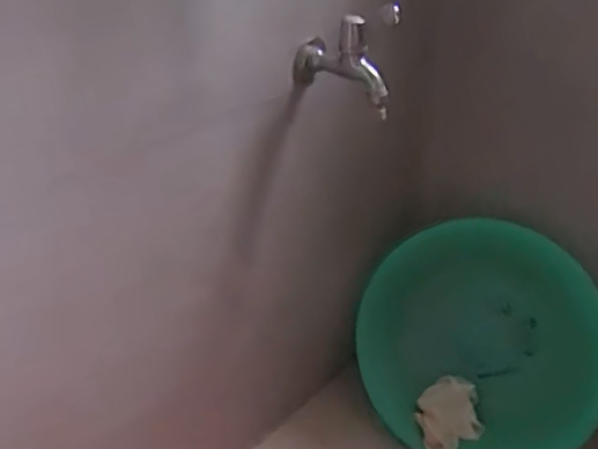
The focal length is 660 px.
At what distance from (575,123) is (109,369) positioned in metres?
0.73

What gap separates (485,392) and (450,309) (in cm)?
13.2

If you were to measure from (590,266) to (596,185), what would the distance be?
13.3 cm

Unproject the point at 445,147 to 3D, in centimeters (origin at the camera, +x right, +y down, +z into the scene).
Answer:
(21.8, -11.4, 96.7)

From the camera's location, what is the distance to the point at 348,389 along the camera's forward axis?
1.01 m

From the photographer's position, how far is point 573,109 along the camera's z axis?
0.94 meters

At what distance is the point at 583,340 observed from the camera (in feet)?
3.10

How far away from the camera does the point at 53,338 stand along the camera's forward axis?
0.60m

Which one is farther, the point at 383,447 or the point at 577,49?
the point at 383,447

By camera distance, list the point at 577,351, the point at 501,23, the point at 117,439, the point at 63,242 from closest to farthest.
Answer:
the point at 63,242, the point at 117,439, the point at 501,23, the point at 577,351

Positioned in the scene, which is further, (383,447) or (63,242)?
(383,447)

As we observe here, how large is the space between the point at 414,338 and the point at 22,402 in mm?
590

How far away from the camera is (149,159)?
587mm

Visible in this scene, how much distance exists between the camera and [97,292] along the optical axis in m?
0.60

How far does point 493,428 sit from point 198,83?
67.3 centimetres

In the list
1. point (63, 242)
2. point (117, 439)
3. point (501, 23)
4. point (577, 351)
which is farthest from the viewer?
point (577, 351)

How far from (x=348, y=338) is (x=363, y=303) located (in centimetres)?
6.0

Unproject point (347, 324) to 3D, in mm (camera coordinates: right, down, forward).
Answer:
(76, 157, 1025)

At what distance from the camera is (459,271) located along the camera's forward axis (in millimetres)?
999

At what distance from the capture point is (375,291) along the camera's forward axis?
3.329 ft

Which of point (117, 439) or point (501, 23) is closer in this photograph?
point (117, 439)

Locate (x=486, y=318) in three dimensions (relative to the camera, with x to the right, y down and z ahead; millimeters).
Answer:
(285, 143, 990)

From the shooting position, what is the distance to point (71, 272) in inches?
23.01
